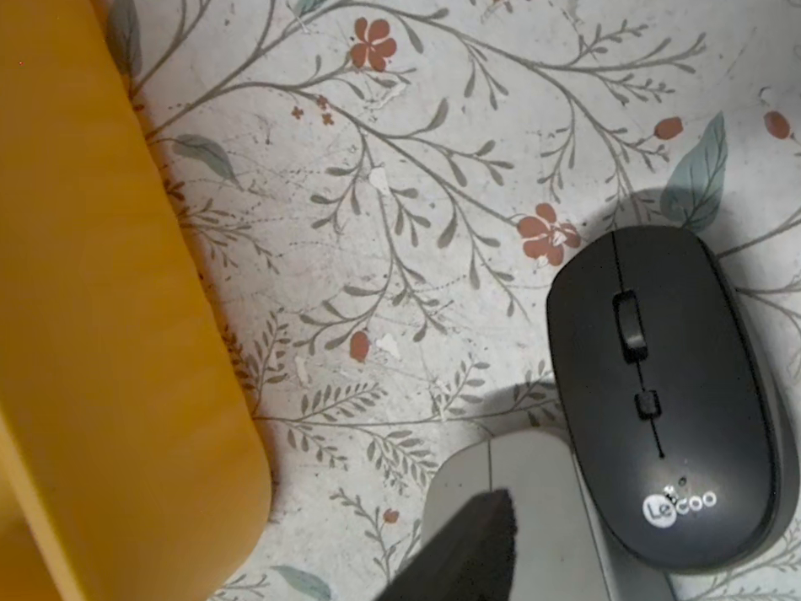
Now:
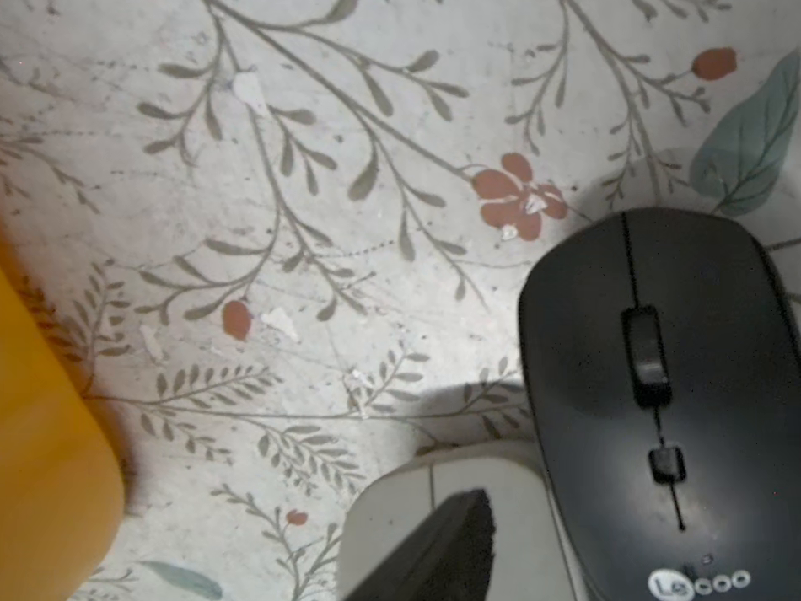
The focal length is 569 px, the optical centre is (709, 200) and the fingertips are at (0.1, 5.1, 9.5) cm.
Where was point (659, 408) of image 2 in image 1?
[640, 362]
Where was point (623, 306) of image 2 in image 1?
[613, 294]
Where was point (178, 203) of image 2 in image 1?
[329, 262]
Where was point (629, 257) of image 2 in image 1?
[617, 259]
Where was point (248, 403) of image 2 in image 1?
[362, 414]
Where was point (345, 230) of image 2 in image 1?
[434, 270]
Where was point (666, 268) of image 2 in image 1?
[642, 264]
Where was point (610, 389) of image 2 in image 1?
[607, 353]
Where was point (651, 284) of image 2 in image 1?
[632, 277]
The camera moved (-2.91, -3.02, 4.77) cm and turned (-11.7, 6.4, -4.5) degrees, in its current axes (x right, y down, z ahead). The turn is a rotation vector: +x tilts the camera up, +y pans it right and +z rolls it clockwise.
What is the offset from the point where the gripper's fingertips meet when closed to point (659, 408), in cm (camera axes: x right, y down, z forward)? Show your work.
Same point in image 1: (640, 362)
Lens distortion: small
Corrected for the turn = (640, 362) rotated by (11.7, -6.4, 4.5) degrees = (570, 236)
Disparity in y = 236 − 408 = -172 px
Pixels from centre = 236 − 200 = 36 px
Depth = (focal length × move down − pixels from centre × move ahead) ÷ disparity = (569 × (-3.02) − 36 × 4.77) ÷ (-172) = (-1718.38 − 171.72) ÷ (-172) = -1890.1 ÷ (-172) = 11.0 cm
Right of the camera ≈ -1.0 cm
Down from the camera ≈ 3.8 cm
Offset = (right, down, depth) − fingertips = (-1.0, 3.8, 11.0) − (0.1, 5.1, 9.5) = (-1.1, -1.3, 1.5) cm
Would closing now pinch that exact spot? no
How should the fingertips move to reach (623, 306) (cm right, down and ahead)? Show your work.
Same point in image 1: (613, 294)
Lens distortion: small
Corrected for the turn = (613, 294) rotated by (11.7, -6.4, 4.5) degrees = (545, 167)
Disparity in y = 167 − 306 = -139 px
Pixels from centre = 167 − 200 = -33 px
Depth = (focal length × move down − pixels from centre × move ahead) ÷ disparity = (569 × (-3.02) − (-33) × 4.77) ÷ (-139) = (-1718.38 − (-157.41)) ÷ (-139) = -1560.97 ÷ (-139) = 11.2 cm
Right of the camera ≈ -1.7 cm
Down from the camera ≈ 1.9 cm
Offset = (right, down, depth) − fingertips = (-1.7, 1.9, 11.2) − (0.1, 5.1, 9.5) = (-1.8, -3.2, 1.7) cm
Would closing now pinch that exact spot? no
